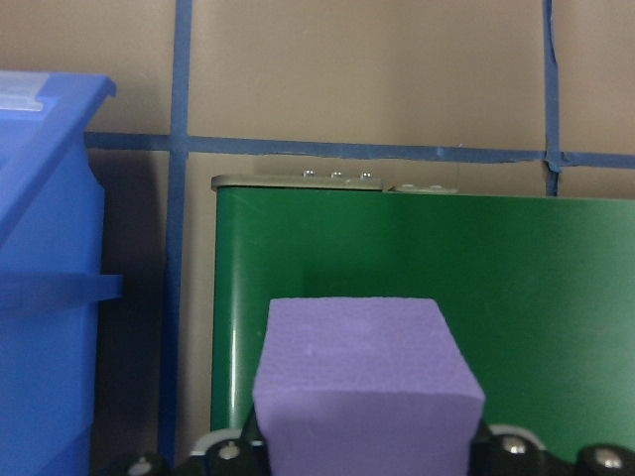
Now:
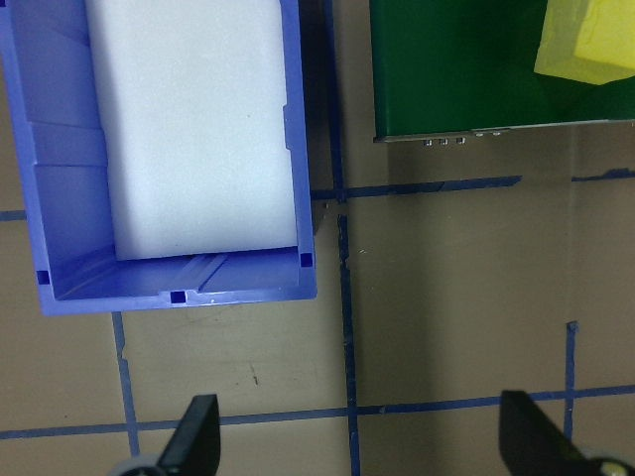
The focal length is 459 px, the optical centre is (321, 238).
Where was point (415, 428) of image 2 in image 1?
out of view
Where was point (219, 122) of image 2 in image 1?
out of view
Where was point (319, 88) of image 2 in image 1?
[147, 369]
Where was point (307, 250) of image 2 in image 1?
out of view
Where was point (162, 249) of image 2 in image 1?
out of view
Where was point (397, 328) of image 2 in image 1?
out of view
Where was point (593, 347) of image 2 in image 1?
out of view
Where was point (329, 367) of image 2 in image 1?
out of view
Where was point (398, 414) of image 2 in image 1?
out of view
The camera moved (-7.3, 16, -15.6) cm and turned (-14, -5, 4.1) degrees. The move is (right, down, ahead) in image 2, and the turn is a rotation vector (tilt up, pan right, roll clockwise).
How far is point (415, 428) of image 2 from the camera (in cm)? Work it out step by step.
In image 1: out of view, so can't triangulate
Depth by eye ~ 50.2 cm
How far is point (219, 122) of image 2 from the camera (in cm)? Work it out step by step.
In image 1: out of view, so can't triangulate
Depth by eye ~ 41.6 cm
